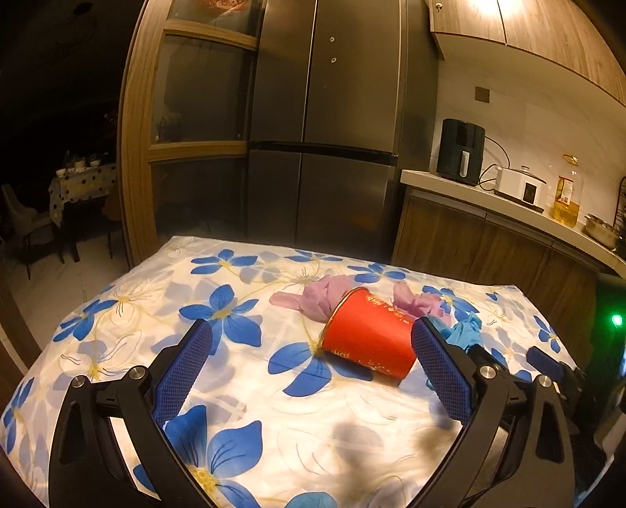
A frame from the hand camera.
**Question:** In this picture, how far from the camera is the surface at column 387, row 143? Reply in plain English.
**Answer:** Close to 27.1 inches.

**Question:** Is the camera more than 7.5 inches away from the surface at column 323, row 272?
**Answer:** yes

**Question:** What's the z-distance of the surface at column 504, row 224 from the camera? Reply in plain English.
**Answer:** 24.9 inches from the camera.

